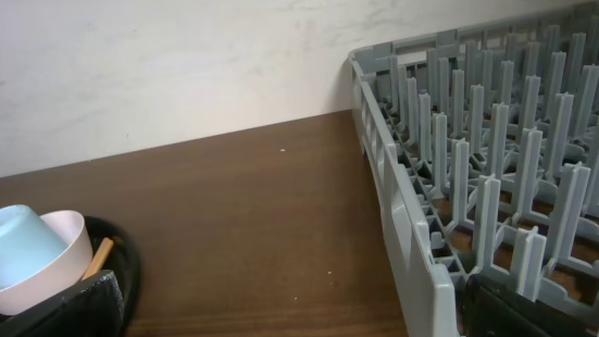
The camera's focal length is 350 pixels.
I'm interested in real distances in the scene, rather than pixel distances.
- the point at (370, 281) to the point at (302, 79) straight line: 376 millimeters
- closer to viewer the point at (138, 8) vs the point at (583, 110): The point at (583, 110)
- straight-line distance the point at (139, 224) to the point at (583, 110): 530 millimeters
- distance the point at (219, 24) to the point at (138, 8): 126 millimeters
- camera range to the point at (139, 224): 441 millimeters
